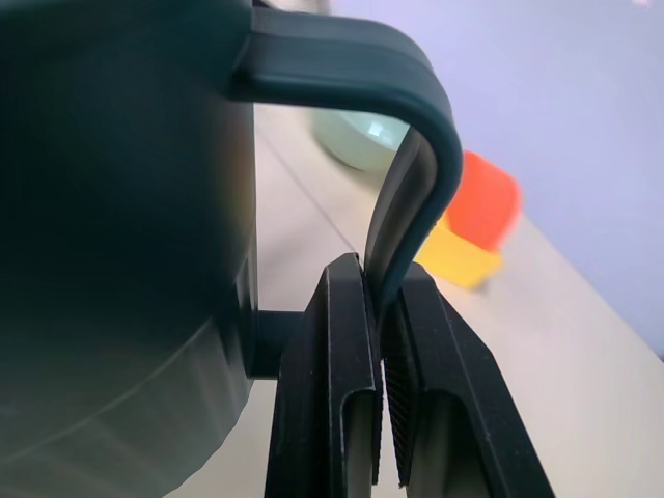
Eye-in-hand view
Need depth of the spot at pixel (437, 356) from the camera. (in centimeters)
6.2
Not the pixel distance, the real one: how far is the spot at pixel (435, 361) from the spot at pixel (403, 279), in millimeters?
15
